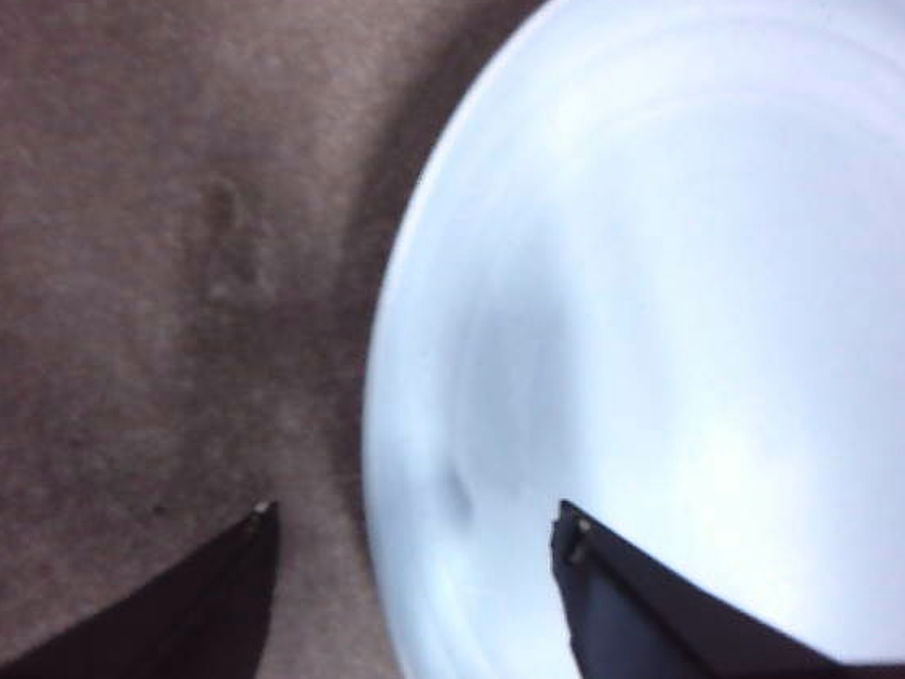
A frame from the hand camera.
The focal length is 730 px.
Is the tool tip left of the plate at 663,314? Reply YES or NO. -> YES
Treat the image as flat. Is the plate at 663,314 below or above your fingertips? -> Above
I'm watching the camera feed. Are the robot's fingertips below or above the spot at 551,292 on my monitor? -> Below
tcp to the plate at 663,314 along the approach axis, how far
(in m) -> Around 0.048 m
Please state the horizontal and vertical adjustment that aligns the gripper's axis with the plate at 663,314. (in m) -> 0.052 m right / 0.029 m up
